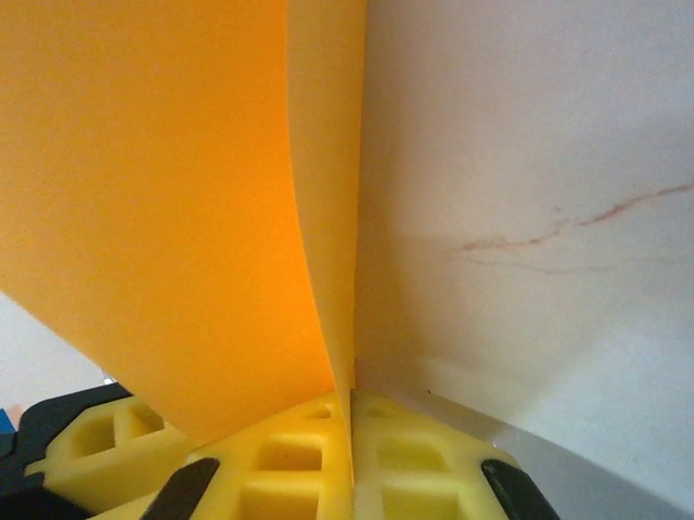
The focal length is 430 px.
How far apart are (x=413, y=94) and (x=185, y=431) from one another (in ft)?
0.312

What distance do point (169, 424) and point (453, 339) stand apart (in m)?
0.076

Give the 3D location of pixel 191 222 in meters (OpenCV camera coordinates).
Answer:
(-0.035, -0.009, 0.097)

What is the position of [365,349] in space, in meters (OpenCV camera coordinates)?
(0.005, 0.022, 0.105)

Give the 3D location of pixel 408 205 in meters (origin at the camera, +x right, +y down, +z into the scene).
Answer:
(0.012, -0.010, 0.078)

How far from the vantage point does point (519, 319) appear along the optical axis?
6.9 cm

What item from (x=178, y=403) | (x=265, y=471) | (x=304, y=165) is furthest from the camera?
(x=178, y=403)

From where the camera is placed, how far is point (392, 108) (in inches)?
2.87

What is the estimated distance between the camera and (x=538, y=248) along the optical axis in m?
0.063

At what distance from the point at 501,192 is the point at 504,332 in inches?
0.96

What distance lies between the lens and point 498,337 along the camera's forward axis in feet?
0.242

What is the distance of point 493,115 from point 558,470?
0.062 metres

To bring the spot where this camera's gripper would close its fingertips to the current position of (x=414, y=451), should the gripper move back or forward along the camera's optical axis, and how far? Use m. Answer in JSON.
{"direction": "back", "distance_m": 0.022}

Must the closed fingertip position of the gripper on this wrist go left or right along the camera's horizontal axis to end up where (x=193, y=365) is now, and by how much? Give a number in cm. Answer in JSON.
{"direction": "left", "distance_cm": 3.9}

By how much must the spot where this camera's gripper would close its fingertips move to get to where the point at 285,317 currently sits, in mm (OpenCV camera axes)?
(-16, -20, 9)

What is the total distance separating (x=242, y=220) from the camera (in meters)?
0.097

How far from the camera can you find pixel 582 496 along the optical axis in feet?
0.238

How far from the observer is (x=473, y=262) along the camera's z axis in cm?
7.2

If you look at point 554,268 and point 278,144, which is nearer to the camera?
point 554,268

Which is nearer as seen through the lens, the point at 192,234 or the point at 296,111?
the point at 296,111

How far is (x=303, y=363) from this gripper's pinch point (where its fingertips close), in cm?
1.9

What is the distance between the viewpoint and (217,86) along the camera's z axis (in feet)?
0.290

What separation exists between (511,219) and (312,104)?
0.039 meters

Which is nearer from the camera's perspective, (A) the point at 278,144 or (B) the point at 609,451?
(B) the point at 609,451

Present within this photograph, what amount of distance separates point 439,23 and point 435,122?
0.014m

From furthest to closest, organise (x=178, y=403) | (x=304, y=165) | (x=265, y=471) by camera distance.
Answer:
1. (x=178, y=403)
2. (x=304, y=165)
3. (x=265, y=471)

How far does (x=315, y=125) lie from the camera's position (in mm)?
78
